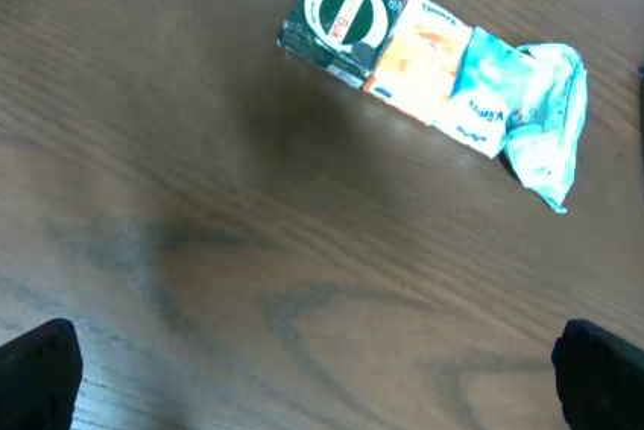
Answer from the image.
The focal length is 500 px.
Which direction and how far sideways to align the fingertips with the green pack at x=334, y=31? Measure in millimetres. right: 13 millimetres
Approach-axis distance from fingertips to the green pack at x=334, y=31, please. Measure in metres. approximately 0.241 metres
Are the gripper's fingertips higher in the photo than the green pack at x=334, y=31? no
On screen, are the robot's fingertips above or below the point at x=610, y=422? above
